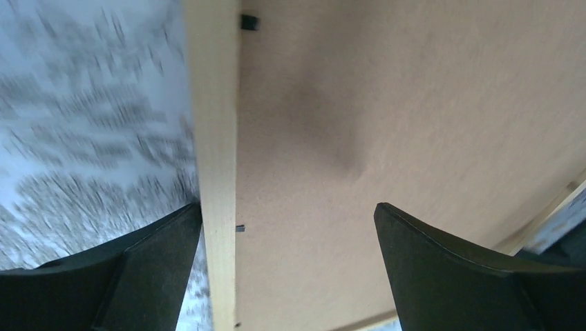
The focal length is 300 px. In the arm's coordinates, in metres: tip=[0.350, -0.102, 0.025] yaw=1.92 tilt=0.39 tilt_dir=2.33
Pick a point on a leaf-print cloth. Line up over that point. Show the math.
Leaf-print cloth: pixel (98, 174)
Where the gripper would land: (280, 186)
Error right in the picture: about -0.077 m
Error up in the picture: about 0.031 m
Picture right, in the arm's axes = (cos(yaw), sin(yaw)) = (cos(1.92), sin(1.92)) = (-0.342, 0.940)
Picture up, in the arm's axes = (-sin(yaw), cos(yaw)) = (-0.940, -0.342)
Move = error right * picture right + error up * picture up = -0.077 * (-0.342, 0.940) + 0.031 * (-0.940, -0.342) = (-0.003, -0.083) m
Target = tip + move = (0.350, -0.102) + (-0.003, -0.083) = (0.347, -0.185) m
Length of the move = sqrt((-0.003)^2 + (-0.083)^2) = 0.083 m
Already lined up (within 0.02 m)? 0.083 >= 0.02, so no
